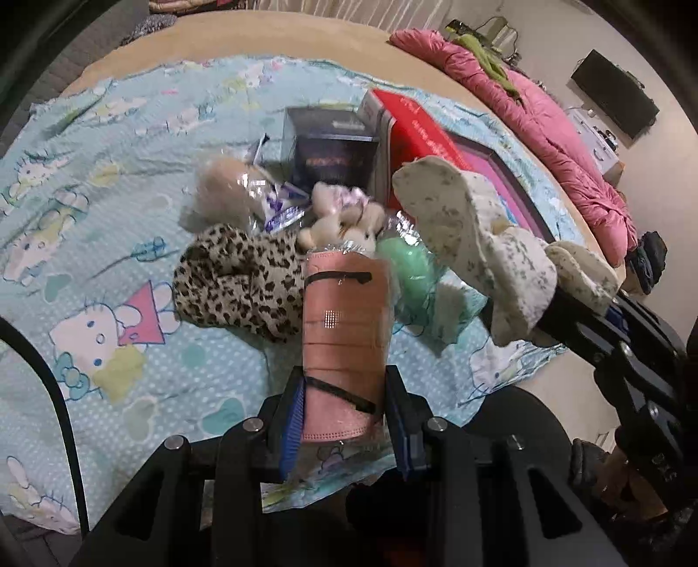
Input: How far does the pink face-mask pack seen at (345, 332) lie from the point of view of this shot?
Output: 113 mm.
Input: Q: distance between the spot at (446, 427) and the small cream plush seen at (345, 218)?
Output: 144 mm.
Input: Kindly provide the distance between the pink face-mask pack seen at (345, 332) and the leopard-print cloth seen at (236, 284).
Output: 92 mm.
Input: Less than 230 mm from the camera: is that where the leopard-print cloth seen at (236, 284) is? (yes/no)
Output: Yes.
